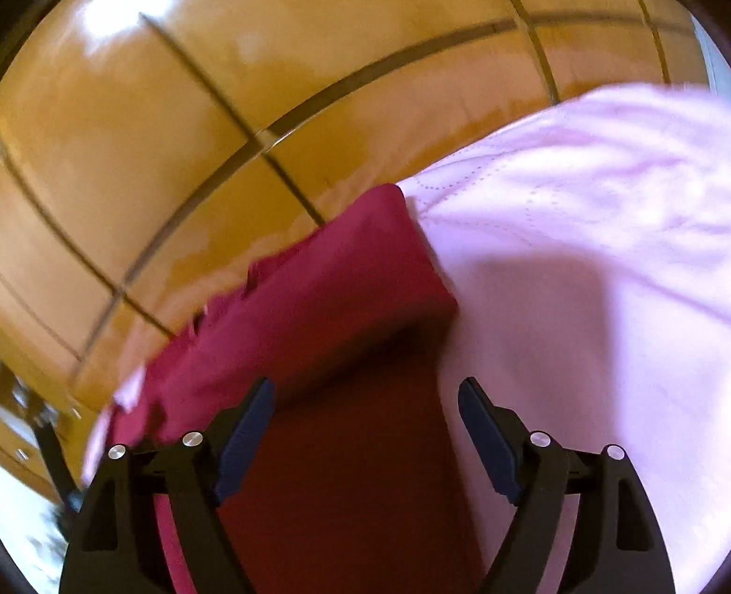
From the camera's point of view, which is nearer: pixel (534, 342) or pixel (246, 452)? Answer in a sentence.
Between pixel (534, 342) and pixel (246, 452), the one closer to the camera is pixel (246, 452).
What's the z-distance of pixel (489, 311) from the camera in m? Answer in a sentence.
The range from the camera to pixel (489, 311) is 0.158 meters.
Between pixel (183, 216) and pixel (468, 385), which is nearer the lens? Answer in a sentence.
Comparing pixel (468, 385) with pixel (183, 216), the nearer to the camera is pixel (468, 385).
camera to pixel (258, 131) distance pls
Measure in m. Answer in a sentence.
Pixel (258, 131) has a depth from the camera of 0.274 meters.
Estimate the real-world distance between pixel (468, 385) and pixel (258, 131). Measure in m. Answer in a sentence.
In the real scene, pixel (468, 385) and pixel (258, 131) are separated by 0.327 meters, point to point.
